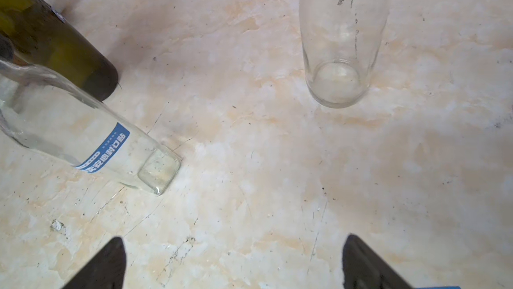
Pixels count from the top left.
Between the blue label located at (112, 144) and the bottle located at (2, 4), the end effector is closest to the blue label.
